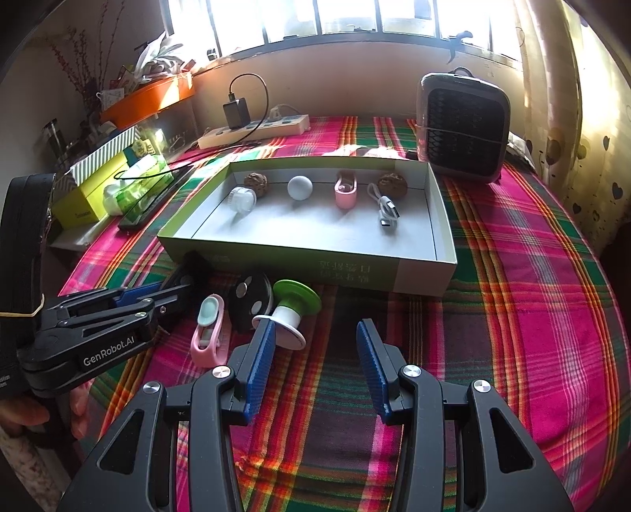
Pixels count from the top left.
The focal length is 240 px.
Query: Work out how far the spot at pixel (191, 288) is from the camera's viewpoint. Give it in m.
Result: about 0.172 metres
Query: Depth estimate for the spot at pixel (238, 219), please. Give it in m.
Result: about 0.247 metres
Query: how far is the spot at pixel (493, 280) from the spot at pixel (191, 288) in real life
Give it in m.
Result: about 0.241 metres
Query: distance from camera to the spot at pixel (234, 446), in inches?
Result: about 4.2 inches
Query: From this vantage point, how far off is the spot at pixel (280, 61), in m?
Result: about 0.436 metres
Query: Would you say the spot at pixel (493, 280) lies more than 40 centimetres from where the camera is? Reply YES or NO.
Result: NO
